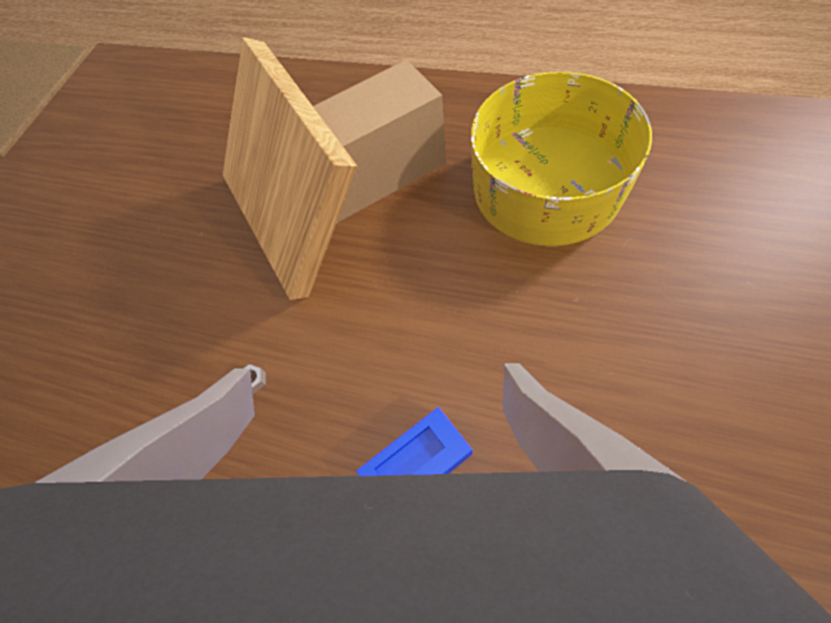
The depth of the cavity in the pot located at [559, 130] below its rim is 4.9 cm.
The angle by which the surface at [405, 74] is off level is 0°.
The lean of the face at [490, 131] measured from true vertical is 2°.
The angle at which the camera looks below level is 63°.
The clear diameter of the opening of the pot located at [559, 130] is 11.9 cm.
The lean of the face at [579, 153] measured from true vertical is 90°.
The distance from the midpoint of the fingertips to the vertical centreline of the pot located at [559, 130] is 23.4 cm.
